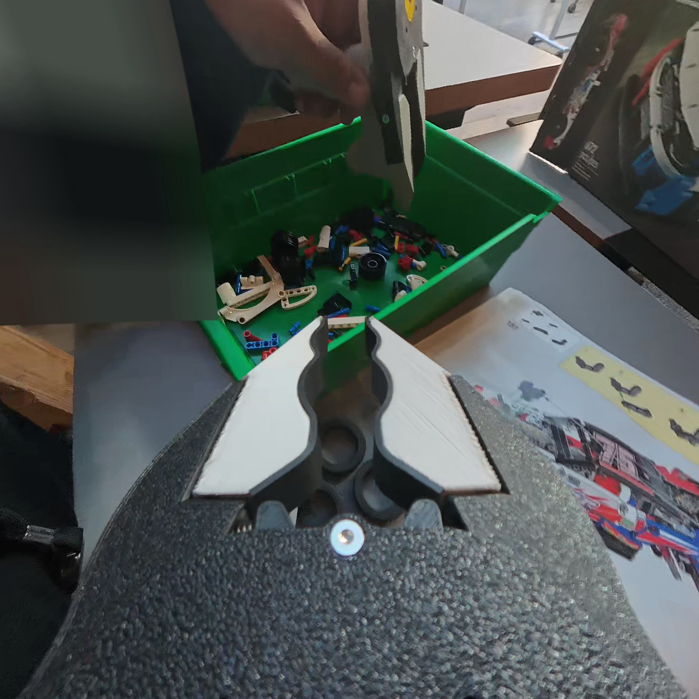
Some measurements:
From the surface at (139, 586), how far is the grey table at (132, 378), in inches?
approx. 11.1 in

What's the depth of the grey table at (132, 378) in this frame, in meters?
approx. 0.274 m

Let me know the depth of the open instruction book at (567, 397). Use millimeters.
approx. 240 mm

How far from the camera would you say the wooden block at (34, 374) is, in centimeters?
approx. 66.7 cm

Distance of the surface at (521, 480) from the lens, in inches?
approx. 2.6 in

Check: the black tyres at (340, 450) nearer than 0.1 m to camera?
no

